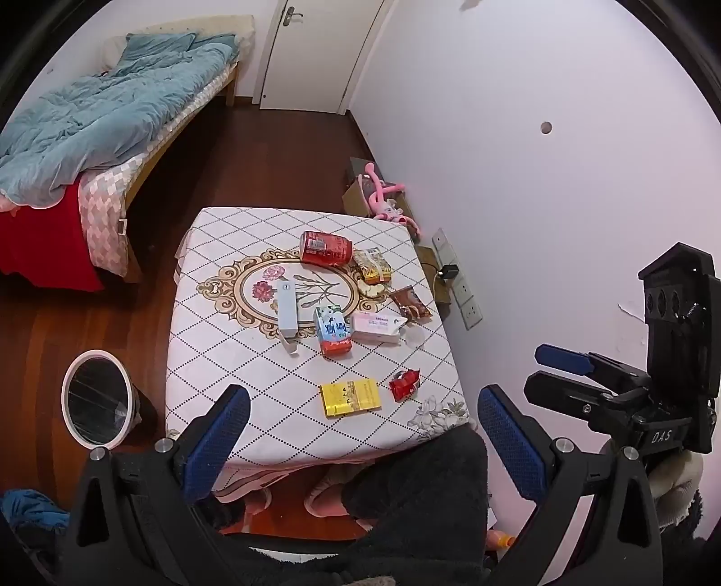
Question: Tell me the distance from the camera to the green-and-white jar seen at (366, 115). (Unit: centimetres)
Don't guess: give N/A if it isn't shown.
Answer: N/A

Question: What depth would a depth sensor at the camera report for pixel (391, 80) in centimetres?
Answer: about 144.2cm

